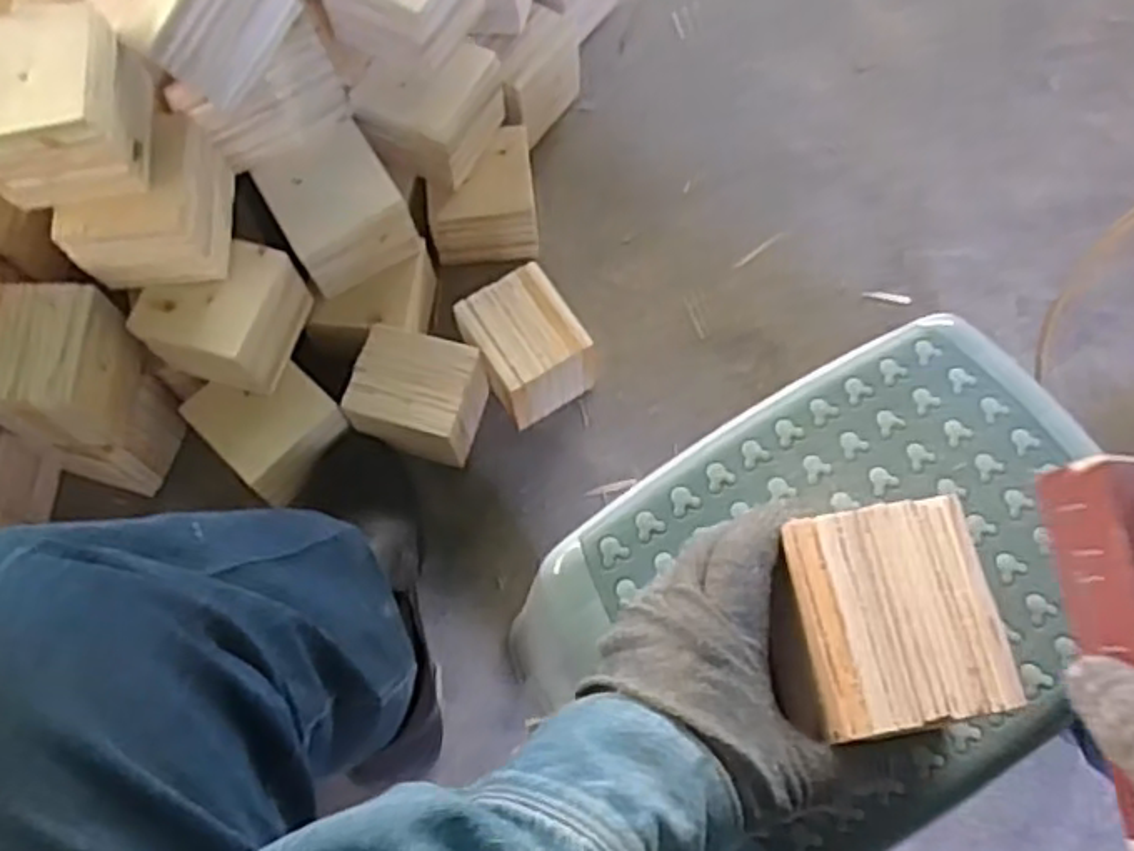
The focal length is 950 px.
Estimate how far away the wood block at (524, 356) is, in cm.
83.1
